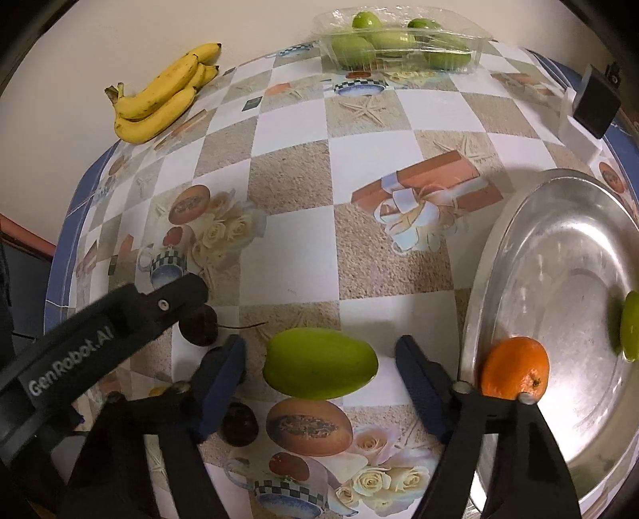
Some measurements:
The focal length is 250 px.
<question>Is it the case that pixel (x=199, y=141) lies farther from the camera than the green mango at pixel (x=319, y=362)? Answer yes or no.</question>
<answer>yes</answer>
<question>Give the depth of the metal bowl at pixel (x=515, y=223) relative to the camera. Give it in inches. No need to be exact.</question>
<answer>Looks like 4 in.</answer>
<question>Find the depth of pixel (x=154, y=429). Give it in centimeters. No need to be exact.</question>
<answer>Pixel (x=154, y=429) sits about 6 cm away.</answer>
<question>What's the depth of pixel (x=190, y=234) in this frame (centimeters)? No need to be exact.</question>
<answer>About 18 cm from the camera.</answer>
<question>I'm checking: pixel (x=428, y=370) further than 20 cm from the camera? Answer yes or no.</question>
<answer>no</answer>
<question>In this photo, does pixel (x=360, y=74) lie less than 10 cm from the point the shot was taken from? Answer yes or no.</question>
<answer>no</answer>
